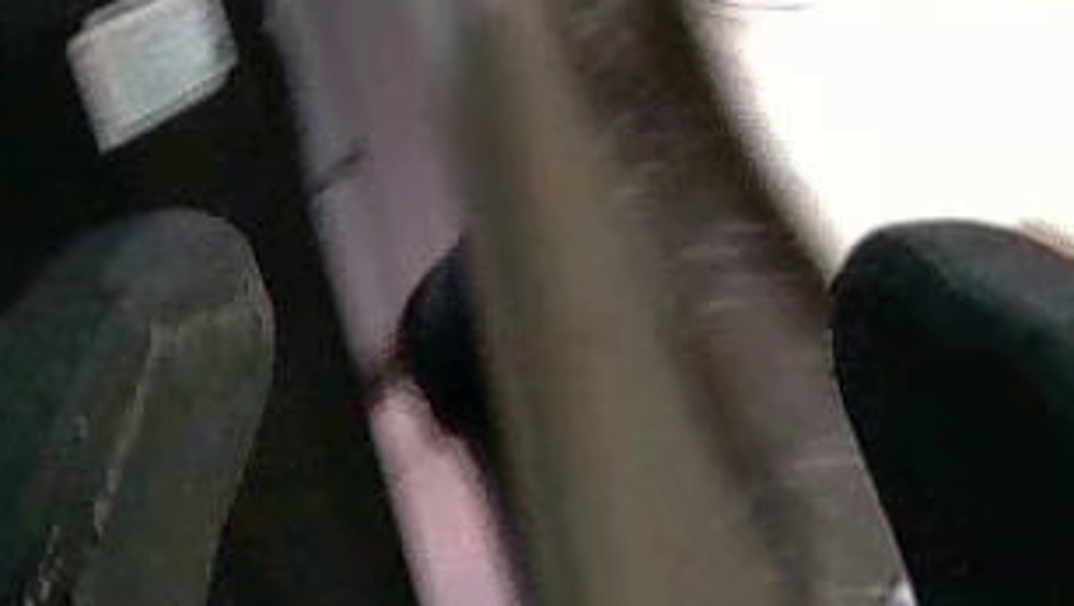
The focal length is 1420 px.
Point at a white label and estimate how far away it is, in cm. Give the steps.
Location: (155, 54)
Opposite edges: (81, 91), (224, 24)
Size in pixels = √((224 − 81)² + (91 − 24)²) = 158 px
True size ≈ 6.5 cm
Distance = focal length × true size ÷ size in pixels = 1420 × 6.5 ÷ 158 = 58.4 cm
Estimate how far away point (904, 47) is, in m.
0.338
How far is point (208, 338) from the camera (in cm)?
8.4
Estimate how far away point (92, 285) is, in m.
0.083
